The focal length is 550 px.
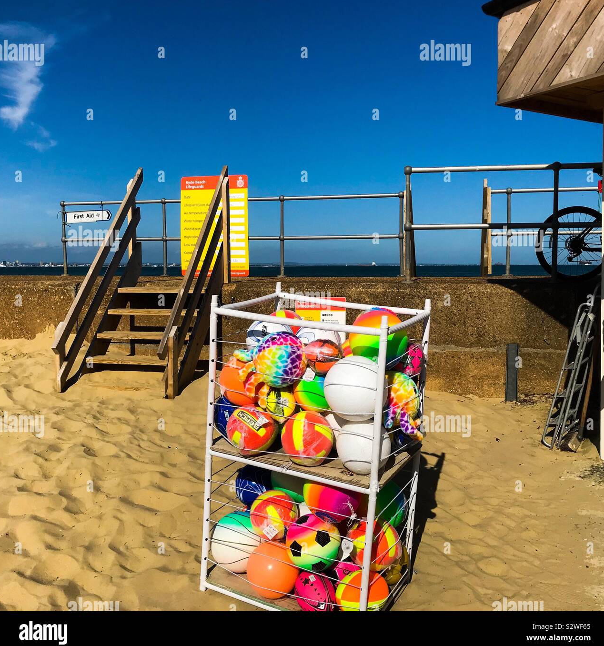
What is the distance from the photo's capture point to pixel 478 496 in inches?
171

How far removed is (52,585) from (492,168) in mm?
5601

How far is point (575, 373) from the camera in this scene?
5.11 meters

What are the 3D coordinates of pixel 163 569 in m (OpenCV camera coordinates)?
(-0.84, 1.48, 3.30)

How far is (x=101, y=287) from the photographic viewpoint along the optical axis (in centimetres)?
652

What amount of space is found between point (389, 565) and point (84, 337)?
476cm

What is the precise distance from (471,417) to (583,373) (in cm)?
117

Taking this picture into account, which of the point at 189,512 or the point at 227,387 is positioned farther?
the point at 189,512

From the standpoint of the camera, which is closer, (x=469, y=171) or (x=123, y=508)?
(x=123, y=508)

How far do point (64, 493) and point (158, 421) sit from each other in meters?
1.36

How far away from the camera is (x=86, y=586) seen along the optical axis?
310 cm

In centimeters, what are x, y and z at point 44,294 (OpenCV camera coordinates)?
(-337, -38, 717)

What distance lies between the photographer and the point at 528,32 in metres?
4.55

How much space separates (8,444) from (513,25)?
5.58 m

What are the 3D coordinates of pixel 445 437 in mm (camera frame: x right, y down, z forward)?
(1411, 1124, 5383)

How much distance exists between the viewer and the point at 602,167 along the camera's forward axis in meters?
4.68

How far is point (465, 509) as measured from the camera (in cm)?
414

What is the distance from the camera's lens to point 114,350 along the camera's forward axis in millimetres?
6903

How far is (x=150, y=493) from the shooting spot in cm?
401

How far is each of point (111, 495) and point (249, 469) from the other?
1.29 metres

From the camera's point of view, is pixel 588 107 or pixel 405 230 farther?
pixel 405 230
